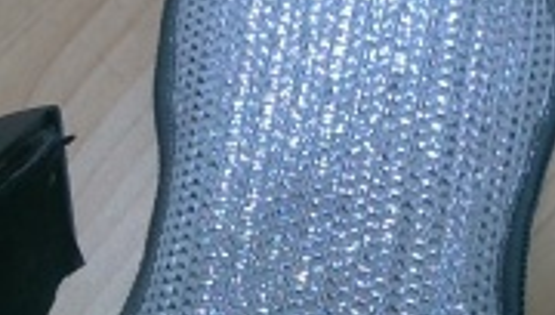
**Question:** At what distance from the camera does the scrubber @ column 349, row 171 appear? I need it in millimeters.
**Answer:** The camera is 155 millimeters from the scrubber @ column 349, row 171.

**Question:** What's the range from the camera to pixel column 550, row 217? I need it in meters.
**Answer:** The depth is 0.159 meters.

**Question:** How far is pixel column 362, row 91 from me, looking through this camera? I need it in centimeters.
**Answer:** The depth is 15.6 centimeters.

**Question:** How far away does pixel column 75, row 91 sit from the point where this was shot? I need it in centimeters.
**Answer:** It's 18.3 centimeters away.

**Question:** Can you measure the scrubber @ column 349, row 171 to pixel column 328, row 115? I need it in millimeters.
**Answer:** roughly 14 millimeters

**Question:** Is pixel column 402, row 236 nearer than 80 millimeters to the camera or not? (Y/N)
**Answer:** N.

